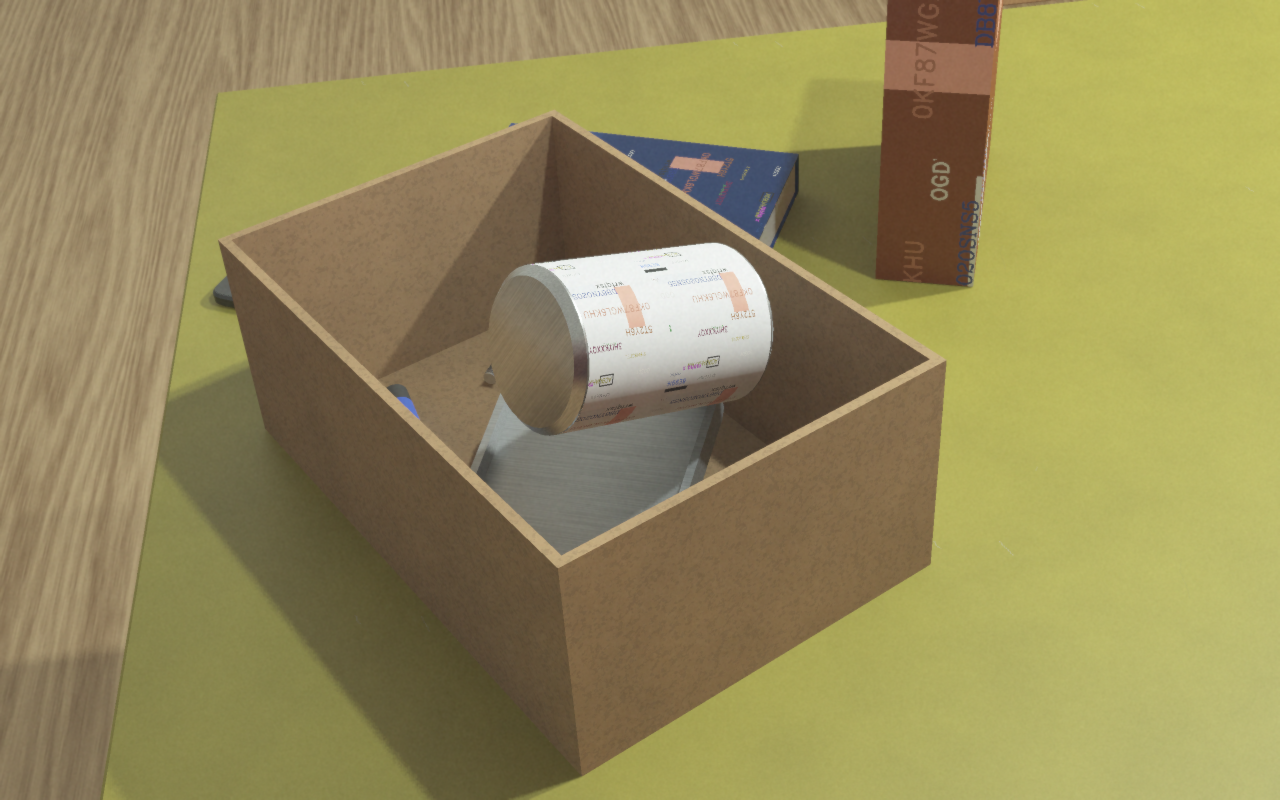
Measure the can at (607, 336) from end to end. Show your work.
Real size: about 12.7 cm
Endpoints: (490, 359), (770, 306)
Apparent size = sqrt((770 - 490)^2 + (359 - 306)^2) = 285 px
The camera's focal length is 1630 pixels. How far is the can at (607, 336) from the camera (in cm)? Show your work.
Depth = focal length * real size / apparent size = 1630 * 12.7 / 285 = 72.6 cm
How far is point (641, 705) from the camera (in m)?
0.680
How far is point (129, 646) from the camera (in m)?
0.753
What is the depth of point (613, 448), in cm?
78.5
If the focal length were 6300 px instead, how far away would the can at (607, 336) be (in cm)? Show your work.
Depth = focal length * real size / apparent size = 6300 * 12.7 / 285 = 280.7 cm
